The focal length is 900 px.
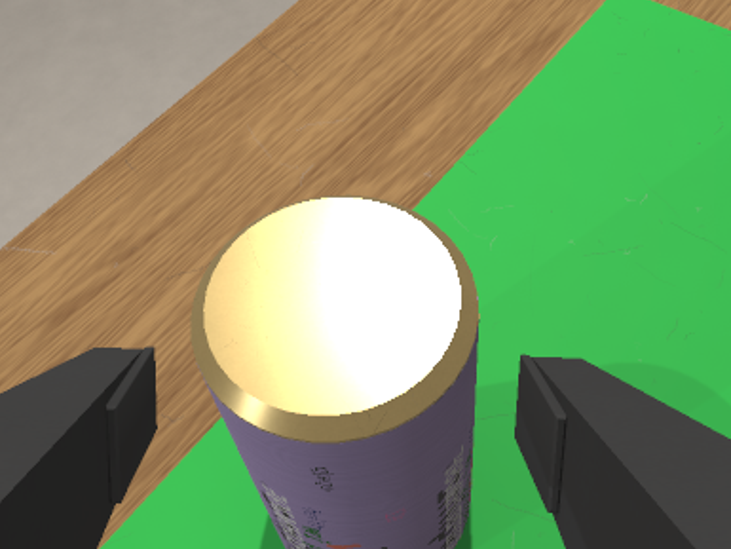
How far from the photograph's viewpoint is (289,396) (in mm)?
189

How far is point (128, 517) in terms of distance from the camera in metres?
0.31

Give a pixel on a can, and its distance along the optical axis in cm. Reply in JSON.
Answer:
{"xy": [348, 382], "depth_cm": 19.0}

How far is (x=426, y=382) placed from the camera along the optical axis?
18.9 centimetres

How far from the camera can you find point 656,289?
13.37 inches

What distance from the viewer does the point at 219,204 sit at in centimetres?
38.2

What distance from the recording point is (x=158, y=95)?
1604 mm

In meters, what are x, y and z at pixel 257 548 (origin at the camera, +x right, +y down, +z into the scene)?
(-0.036, 0.090, 0.295)

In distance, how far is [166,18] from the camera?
1.73 m

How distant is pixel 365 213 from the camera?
0.706ft
